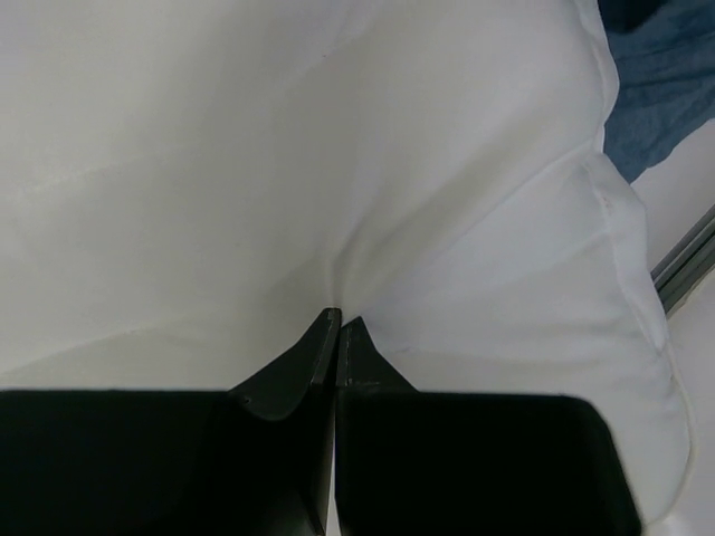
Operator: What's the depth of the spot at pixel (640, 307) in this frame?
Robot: The depth of the spot at pixel (640, 307) is 17.7 cm.
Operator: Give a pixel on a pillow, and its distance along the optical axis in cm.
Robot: (336, 145), 16.0 cm
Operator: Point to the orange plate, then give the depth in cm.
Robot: This photo doesn't show any orange plate.
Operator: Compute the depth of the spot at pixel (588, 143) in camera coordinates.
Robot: The camera is separated from the spot at pixel (588, 143) by 15.7 cm.
